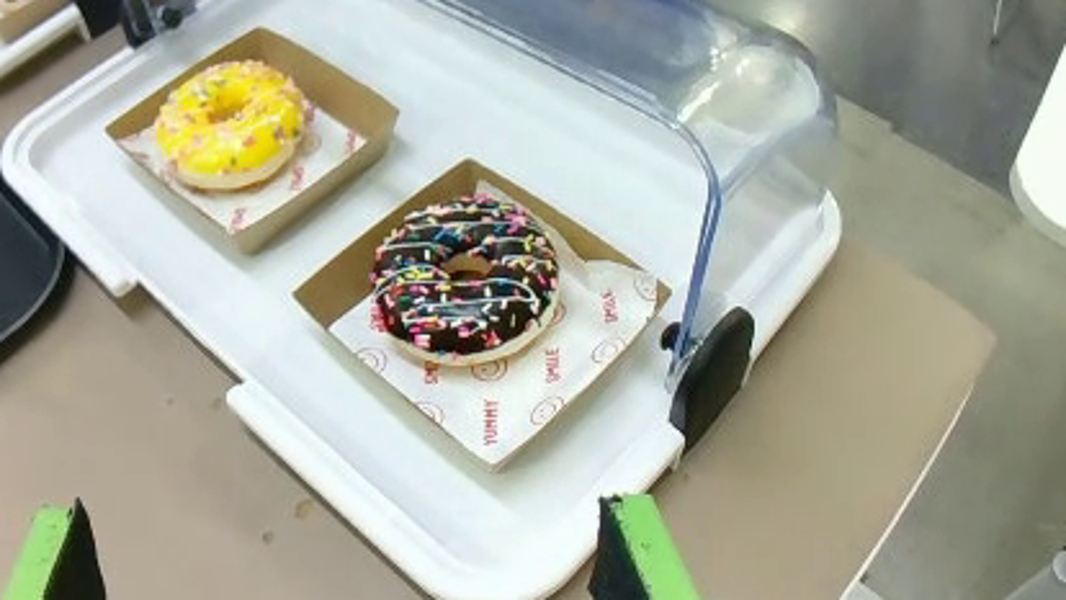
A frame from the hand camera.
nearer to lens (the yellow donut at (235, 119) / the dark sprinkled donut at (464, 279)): the dark sprinkled donut
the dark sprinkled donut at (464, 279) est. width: 90 mm
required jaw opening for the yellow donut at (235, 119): 87 mm
